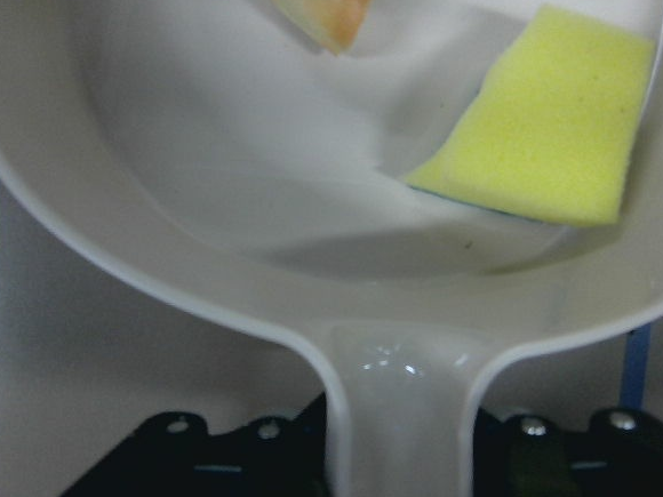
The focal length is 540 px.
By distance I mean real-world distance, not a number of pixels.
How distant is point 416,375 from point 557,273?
0.087 meters

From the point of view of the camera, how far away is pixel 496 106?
16.7cm

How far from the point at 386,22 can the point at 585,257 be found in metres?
0.106

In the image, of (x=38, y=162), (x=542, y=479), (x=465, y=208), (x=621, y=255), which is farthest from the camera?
(x=465, y=208)

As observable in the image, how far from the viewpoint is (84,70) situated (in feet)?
0.570

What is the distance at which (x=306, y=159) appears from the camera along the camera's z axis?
7.33 inches

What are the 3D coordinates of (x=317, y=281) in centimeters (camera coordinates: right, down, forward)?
(-0.5, 1.2, 18.8)

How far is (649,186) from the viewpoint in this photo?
0.179 metres

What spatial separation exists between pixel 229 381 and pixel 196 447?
86 mm

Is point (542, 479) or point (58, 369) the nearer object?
point (542, 479)

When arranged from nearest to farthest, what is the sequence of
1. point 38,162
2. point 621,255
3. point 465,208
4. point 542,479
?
point 542,479, point 38,162, point 621,255, point 465,208

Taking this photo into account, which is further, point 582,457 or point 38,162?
point 38,162

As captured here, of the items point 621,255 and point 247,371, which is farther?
point 247,371

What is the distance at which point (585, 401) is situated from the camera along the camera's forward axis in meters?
0.207

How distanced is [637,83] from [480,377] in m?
0.118

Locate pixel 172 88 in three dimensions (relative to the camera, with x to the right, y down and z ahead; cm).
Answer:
(-5.3, -5.4, 18.1)

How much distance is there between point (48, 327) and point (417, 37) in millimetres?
161

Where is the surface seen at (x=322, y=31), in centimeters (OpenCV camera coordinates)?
(-0.3, -7.1, 17.5)

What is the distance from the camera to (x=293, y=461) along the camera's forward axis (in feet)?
0.339

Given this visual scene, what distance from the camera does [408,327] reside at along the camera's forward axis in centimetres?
13.6

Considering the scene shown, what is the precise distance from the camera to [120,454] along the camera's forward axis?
98 millimetres

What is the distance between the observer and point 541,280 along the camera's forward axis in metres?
0.180

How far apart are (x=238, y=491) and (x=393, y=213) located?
0.113 metres
